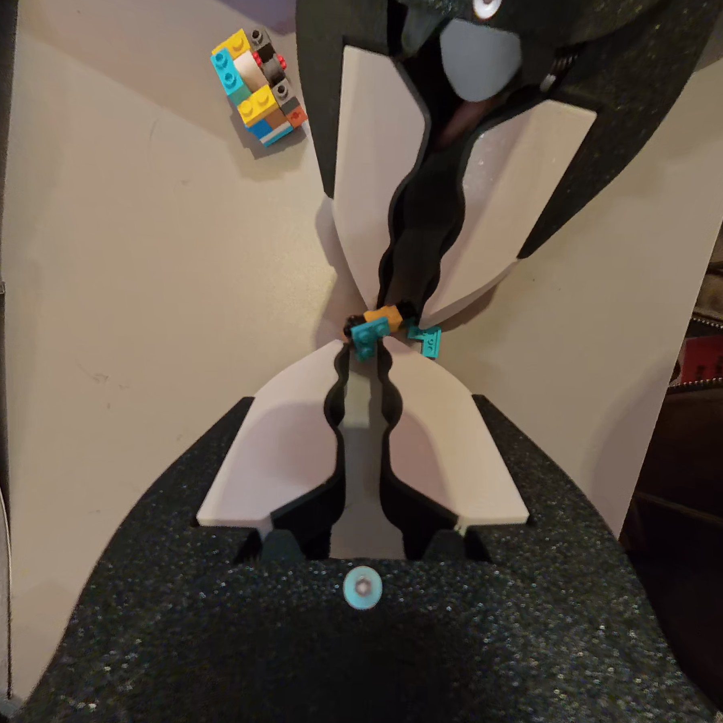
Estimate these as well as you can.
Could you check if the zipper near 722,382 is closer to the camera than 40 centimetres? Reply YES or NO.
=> YES
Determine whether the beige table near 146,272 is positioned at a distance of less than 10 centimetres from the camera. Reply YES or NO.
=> NO
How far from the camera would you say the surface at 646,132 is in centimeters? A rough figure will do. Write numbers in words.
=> eight centimetres
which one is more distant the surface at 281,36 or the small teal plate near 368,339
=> the surface at 281,36
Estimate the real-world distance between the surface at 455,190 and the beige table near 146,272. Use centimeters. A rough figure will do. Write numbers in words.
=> sixteen centimetres
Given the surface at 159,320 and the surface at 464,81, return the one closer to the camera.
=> the surface at 464,81
